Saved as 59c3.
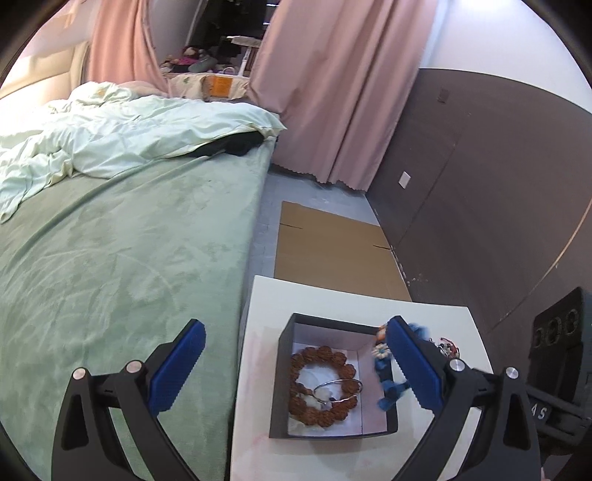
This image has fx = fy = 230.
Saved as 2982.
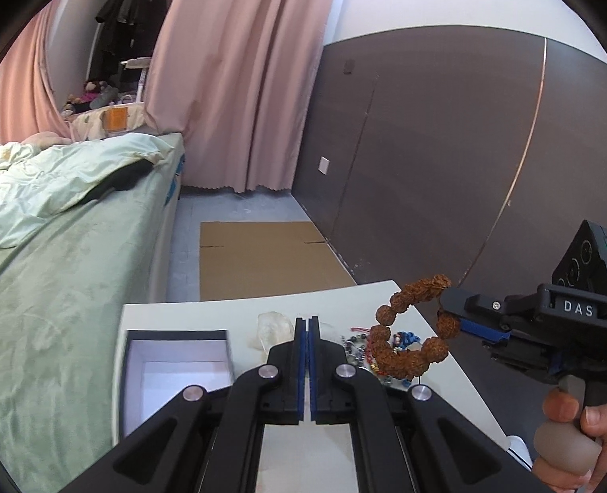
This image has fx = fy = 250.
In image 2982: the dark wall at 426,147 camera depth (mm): 722
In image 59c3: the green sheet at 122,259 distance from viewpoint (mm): 253
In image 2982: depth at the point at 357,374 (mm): 73
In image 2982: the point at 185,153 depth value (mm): 1388
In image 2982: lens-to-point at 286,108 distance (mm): 1409
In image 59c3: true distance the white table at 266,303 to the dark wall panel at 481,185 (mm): 970
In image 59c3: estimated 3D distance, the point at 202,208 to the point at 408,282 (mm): 1073
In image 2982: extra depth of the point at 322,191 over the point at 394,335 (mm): 1113
